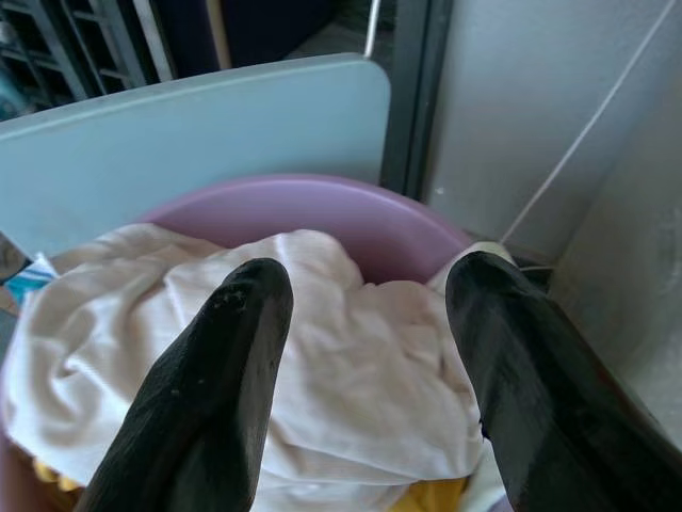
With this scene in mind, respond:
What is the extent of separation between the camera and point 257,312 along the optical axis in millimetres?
76

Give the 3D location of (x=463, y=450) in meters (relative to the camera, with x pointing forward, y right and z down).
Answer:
(0.226, 0.062, 0.102)

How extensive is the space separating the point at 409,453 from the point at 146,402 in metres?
0.172

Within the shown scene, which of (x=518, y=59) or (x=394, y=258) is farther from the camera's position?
(x=518, y=59)

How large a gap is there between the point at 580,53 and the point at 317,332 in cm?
69.8

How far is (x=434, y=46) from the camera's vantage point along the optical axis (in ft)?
2.380

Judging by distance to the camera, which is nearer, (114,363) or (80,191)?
(114,363)

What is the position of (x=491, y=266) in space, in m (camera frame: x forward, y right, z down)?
(0.094, 0.032, 0.002)

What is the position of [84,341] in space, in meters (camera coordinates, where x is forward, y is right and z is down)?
(0.208, -0.124, 0.042)

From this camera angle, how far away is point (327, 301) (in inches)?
9.14

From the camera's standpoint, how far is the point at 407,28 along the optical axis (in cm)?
73.1

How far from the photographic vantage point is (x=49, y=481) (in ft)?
0.751

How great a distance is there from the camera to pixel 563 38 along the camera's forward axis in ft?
2.212

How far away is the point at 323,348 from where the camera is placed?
21.0cm

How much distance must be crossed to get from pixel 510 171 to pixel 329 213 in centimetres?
62.6

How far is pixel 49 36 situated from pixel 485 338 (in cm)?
120.8

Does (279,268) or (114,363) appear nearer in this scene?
(279,268)

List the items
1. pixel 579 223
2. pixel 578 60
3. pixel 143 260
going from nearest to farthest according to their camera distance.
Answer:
pixel 143 260 → pixel 578 60 → pixel 579 223

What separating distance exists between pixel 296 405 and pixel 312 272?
82 millimetres

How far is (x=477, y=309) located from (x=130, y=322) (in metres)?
0.190

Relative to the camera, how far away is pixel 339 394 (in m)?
0.199

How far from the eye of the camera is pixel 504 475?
0.078 meters

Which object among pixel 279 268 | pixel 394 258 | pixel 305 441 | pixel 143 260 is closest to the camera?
pixel 279 268
